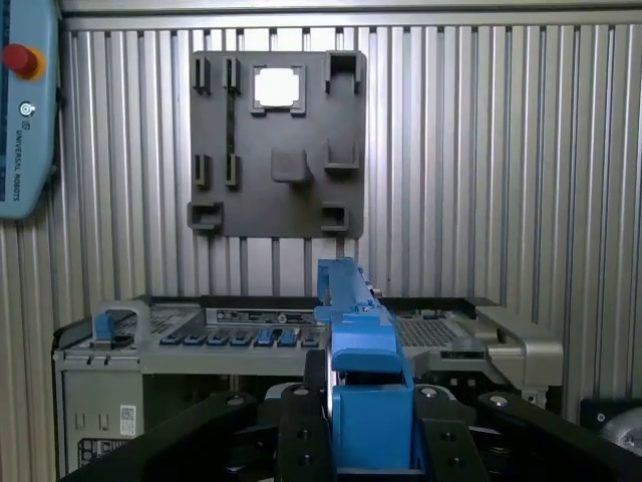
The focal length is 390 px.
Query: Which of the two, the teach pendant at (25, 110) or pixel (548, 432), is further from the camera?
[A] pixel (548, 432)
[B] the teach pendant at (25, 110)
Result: B
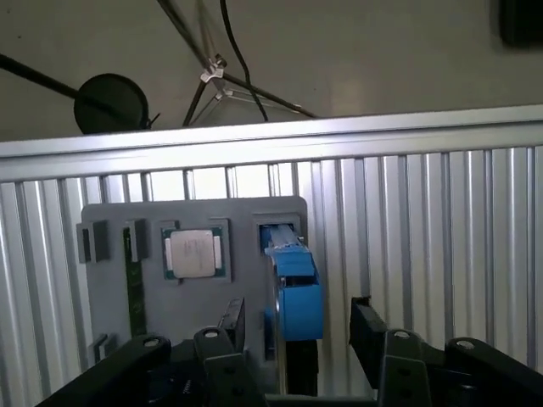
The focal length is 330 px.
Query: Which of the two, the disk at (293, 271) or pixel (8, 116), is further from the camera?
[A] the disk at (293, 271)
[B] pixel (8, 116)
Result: B
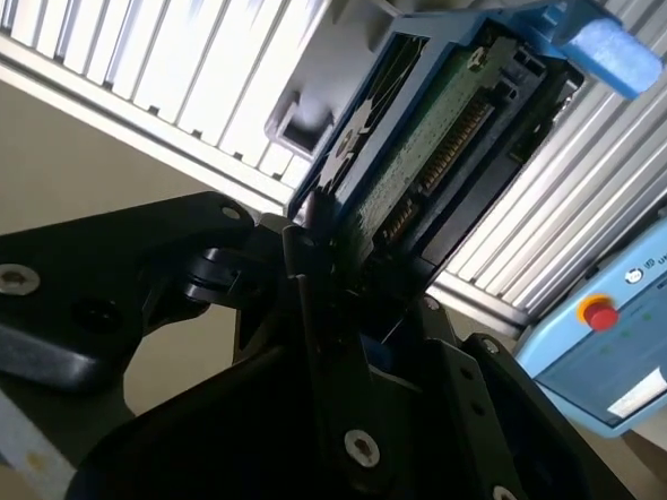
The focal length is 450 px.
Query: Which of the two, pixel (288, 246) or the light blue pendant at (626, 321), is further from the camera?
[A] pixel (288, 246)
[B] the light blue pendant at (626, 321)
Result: B
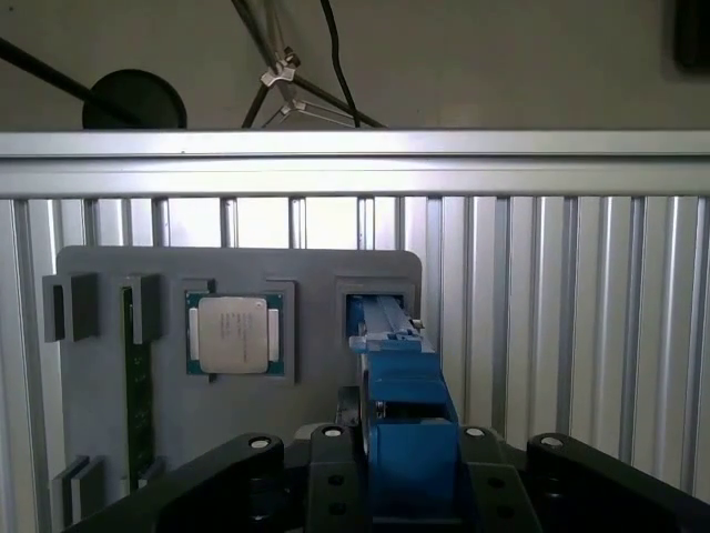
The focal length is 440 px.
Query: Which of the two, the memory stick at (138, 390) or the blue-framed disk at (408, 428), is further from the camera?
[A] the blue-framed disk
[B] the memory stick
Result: B
